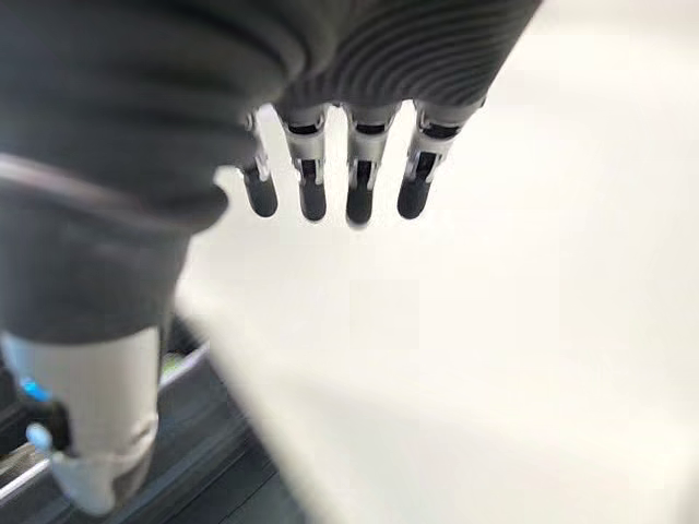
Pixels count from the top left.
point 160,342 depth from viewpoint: 2.7 in
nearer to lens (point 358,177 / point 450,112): Point 450,112
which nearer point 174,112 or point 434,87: Point 174,112
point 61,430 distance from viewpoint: 2.5 in
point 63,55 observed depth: 1.5 in
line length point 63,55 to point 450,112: 3.6 in
